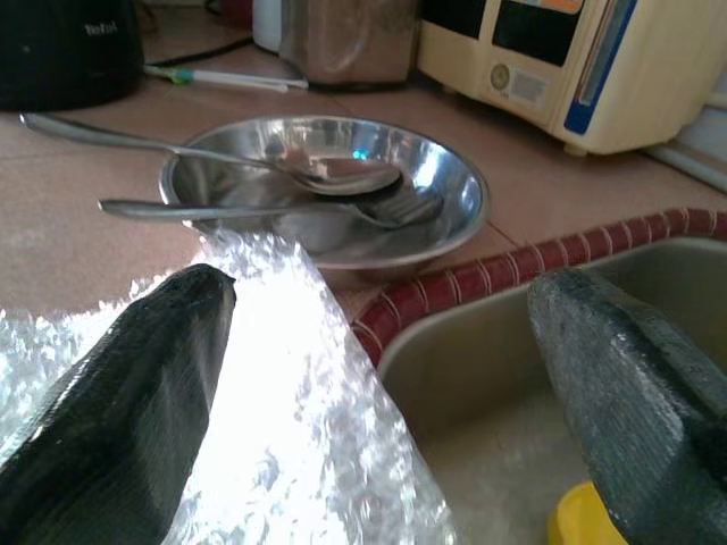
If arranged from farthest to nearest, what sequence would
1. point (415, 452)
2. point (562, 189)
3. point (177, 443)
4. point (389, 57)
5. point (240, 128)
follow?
point (389, 57), point (562, 189), point (240, 128), point (415, 452), point (177, 443)

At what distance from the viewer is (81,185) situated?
0.869 feet

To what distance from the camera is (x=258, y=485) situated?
0.103 m

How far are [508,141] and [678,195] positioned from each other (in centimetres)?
12.8

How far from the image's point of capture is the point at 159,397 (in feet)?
0.208

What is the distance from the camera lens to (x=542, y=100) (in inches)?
13.02

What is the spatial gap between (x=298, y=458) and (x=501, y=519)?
9.62 inches

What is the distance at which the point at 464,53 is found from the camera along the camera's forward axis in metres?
0.386

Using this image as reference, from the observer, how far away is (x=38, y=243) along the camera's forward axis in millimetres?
218

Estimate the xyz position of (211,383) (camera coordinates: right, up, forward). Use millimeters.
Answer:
(-29, -22, 86)

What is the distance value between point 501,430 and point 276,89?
35.3 cm

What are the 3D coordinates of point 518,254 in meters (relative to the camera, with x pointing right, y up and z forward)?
(0.084, 0.006, 0.247)

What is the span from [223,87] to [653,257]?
380 mm

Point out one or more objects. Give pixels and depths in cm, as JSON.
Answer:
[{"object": "spoon", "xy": [329, 177], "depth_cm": 27.0}, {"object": "fork", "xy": [376, 209], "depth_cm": 26.2}]

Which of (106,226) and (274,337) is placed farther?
(106,226)

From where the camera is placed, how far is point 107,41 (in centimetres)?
33.9

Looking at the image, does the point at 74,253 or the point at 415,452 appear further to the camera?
the point at 74,253

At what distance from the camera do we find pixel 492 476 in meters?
0.311
